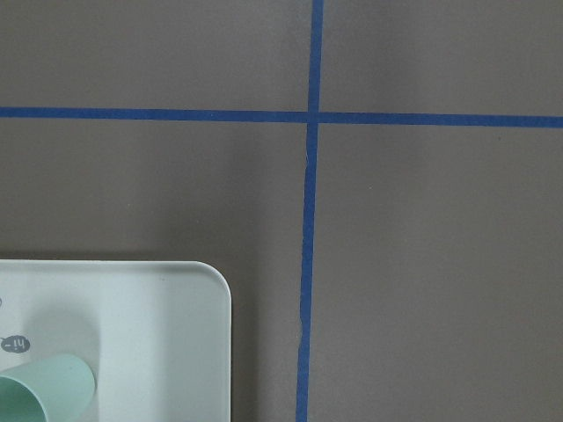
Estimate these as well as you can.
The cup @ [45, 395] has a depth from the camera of 30.0 centimetres.
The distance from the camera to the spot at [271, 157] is 36.9 centimetres.
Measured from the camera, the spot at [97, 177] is 37.8 centimetres away.
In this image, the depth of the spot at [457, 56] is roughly 36.1 centimetres.
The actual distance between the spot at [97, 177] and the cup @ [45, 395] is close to 18.5 centimetres.
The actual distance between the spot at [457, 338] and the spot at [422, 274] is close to 6.3 centimetres.
